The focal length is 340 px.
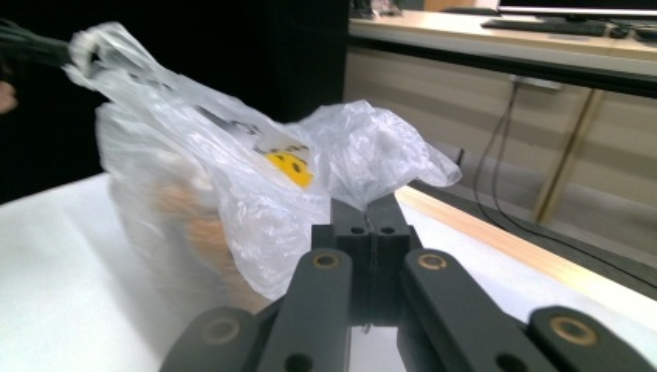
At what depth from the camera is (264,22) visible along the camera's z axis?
135.6 cm

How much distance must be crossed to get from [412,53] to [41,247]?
1.10 m

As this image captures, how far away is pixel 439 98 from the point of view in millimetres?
1540

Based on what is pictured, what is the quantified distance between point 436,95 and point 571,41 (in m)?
0.52

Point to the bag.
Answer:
(233, 192)

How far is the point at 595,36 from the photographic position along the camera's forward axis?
1244 millimetres

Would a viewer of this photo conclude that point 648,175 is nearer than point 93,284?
No

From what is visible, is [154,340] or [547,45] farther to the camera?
[547,45]

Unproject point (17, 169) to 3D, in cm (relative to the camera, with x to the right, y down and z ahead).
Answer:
(-93.9, -4.8, 101.3)

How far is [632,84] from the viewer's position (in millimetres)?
792

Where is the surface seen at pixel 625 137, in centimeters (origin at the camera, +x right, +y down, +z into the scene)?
(105.0, -17.1, 118.0)

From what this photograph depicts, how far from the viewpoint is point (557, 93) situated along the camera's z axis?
124.0 cm

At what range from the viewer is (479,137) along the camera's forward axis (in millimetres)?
1495

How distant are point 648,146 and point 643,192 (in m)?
0.18

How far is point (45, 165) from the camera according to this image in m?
1.05

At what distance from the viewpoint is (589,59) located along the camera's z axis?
111.1 cm

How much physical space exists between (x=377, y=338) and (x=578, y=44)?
1.30 meters

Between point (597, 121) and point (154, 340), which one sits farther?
point (597, 121)
